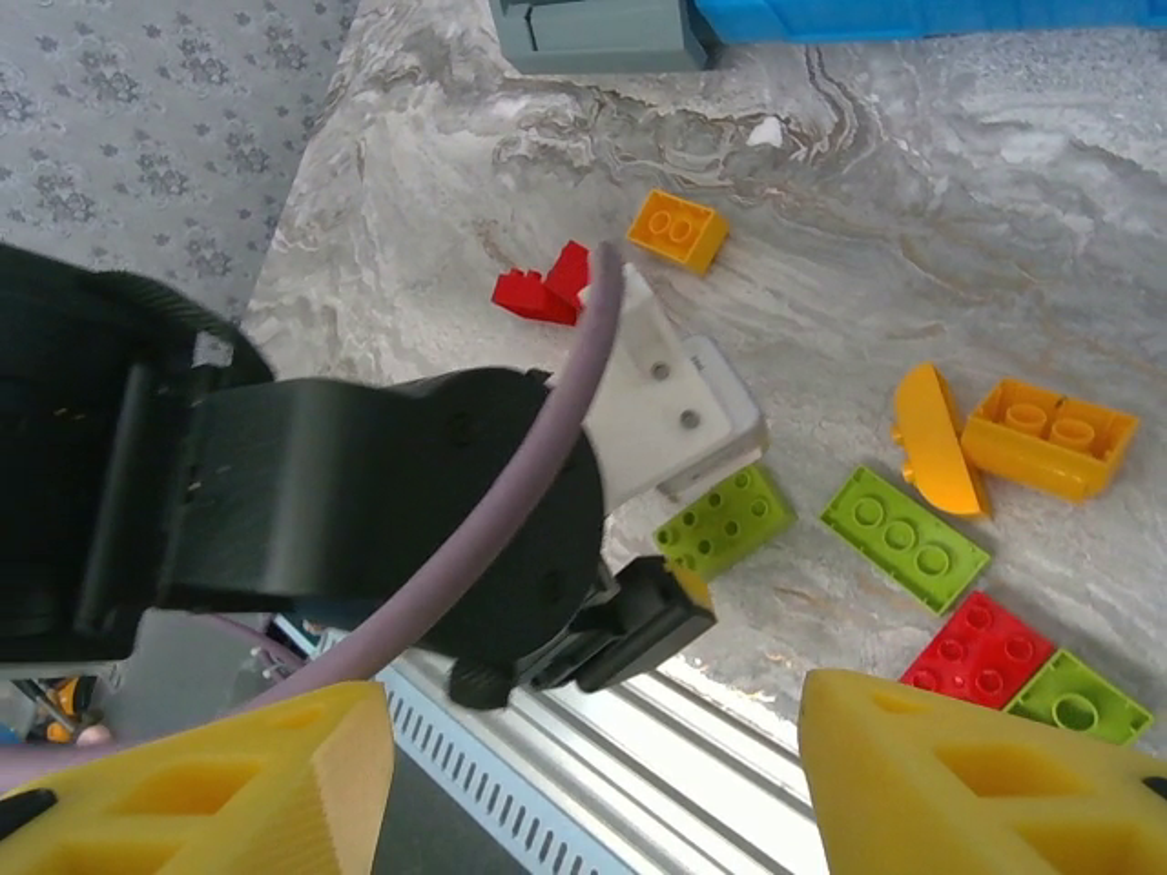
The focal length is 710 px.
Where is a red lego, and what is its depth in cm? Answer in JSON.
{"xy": [544, 290], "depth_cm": 42.6}
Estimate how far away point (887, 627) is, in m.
0.30
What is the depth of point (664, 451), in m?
0.22
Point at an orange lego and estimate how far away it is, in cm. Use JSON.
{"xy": [675, 230], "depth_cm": 38.8}
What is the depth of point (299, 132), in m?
0.77
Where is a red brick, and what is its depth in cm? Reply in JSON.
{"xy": [985, 642], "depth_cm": 26.4}
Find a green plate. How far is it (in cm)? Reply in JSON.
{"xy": [907, 536], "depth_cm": 29.8}
